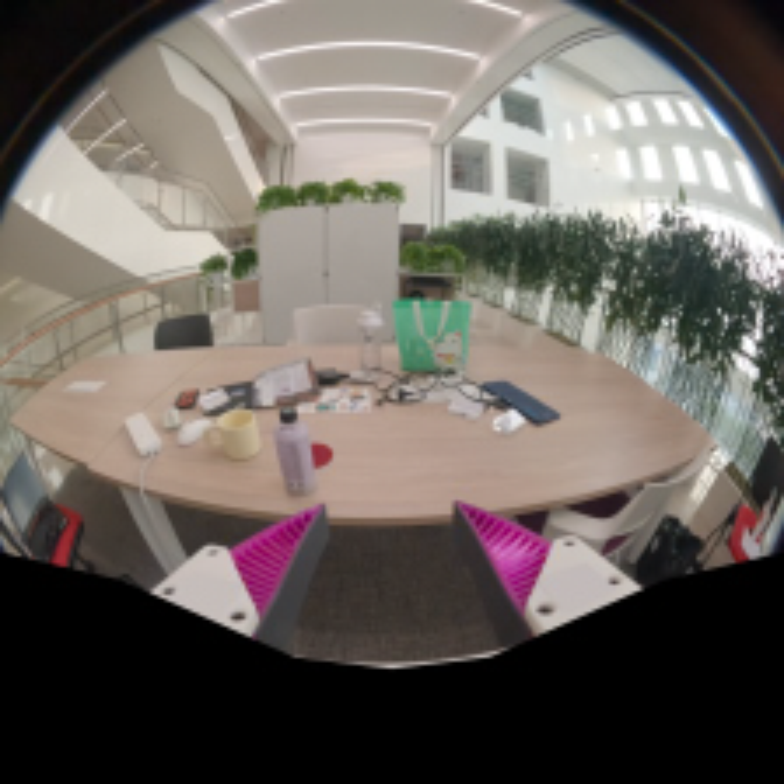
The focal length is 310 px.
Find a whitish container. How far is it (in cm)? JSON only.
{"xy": [239, 432], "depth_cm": 59.1}
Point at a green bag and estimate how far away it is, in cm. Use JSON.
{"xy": [432, 334], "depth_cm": 105.8}
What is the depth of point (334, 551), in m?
1.51
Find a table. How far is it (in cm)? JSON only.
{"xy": [526, 449], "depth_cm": 69.2}
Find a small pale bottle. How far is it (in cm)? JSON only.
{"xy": [292, 439], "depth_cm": 48.7}
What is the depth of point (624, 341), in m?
2.34
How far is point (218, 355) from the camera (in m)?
1.27
